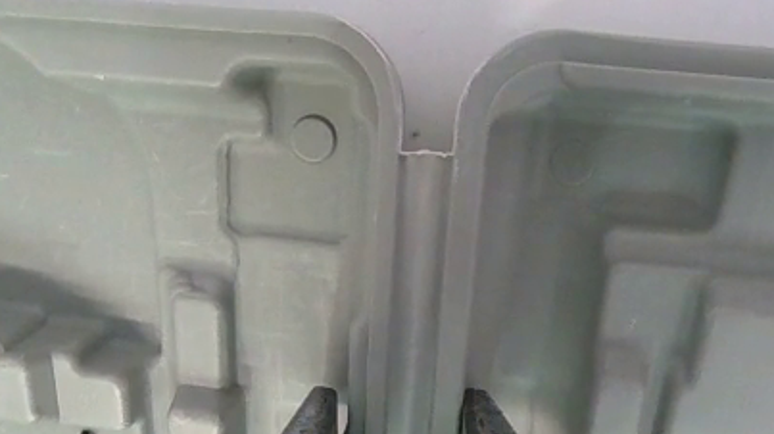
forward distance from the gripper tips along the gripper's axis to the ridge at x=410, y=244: 0.8 cm
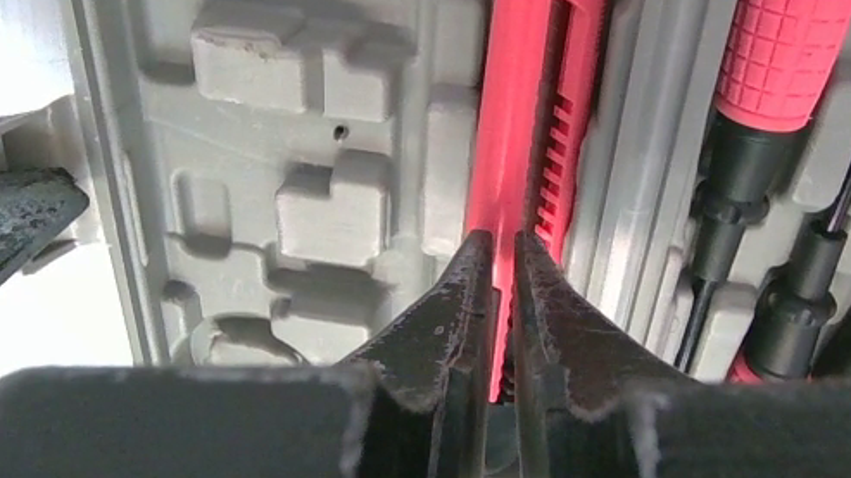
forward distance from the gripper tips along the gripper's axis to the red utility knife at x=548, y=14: 2.5 cm
